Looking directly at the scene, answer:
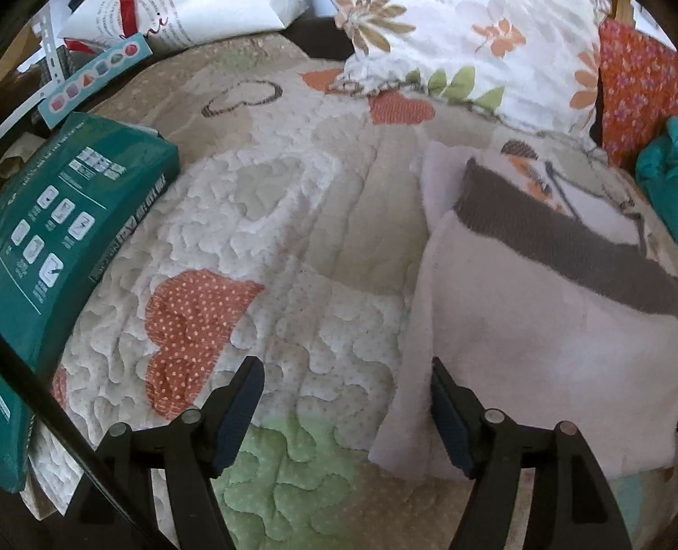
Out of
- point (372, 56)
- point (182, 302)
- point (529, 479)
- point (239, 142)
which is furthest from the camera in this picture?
point (372, 56)

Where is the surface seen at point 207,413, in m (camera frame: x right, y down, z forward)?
(-0.042, 0.043, 0.072)

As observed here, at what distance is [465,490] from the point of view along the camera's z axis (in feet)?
0.307

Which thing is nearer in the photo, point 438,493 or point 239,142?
point 438,493

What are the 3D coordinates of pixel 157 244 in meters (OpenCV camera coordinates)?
(-0.133, -0.024, 0.169)

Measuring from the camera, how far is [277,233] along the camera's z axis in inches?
6.54

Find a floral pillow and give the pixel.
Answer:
[471,42]

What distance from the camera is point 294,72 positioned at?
0.333 m

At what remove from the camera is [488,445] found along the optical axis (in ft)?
0.194

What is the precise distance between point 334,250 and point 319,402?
9.3 centimetres

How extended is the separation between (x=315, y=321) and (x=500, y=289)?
109mm

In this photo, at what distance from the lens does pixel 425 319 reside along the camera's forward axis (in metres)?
0.116

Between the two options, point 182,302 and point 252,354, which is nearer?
point 252,354

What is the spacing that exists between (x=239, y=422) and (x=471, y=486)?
115 millimetres

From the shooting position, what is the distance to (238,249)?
0.170 m

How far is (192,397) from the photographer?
115 mm

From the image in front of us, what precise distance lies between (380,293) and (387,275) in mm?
14

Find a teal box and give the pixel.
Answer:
(54, 256)

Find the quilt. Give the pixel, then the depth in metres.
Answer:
(278, 238), 0.165 metres

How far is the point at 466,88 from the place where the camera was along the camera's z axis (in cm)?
26.6
